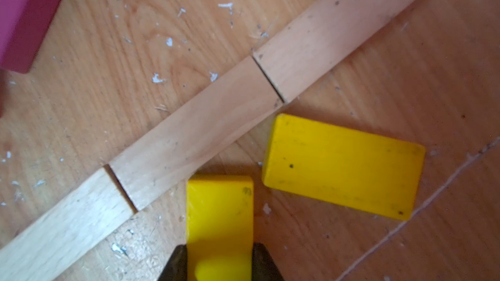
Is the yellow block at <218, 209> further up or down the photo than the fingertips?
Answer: up
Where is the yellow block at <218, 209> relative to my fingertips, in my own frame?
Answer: 0.1 cm to the left, then 2.4 cm up, then 0.2 cm forward
